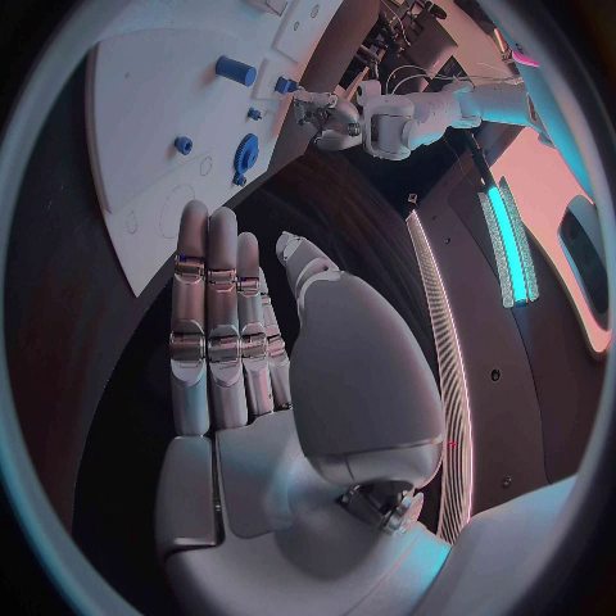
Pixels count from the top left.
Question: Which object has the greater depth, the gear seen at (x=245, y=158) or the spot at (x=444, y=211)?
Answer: It would be the spot at (x=444, y=211).

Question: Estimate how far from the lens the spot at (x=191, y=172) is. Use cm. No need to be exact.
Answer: 16cm.

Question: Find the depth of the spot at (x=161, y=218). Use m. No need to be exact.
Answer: That's 0.15m.

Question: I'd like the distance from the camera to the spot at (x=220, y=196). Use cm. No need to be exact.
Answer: That's 26cm.

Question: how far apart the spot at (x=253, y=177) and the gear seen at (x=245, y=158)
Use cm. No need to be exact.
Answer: Straight line: 12cm.

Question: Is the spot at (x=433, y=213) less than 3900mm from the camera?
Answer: Yes.

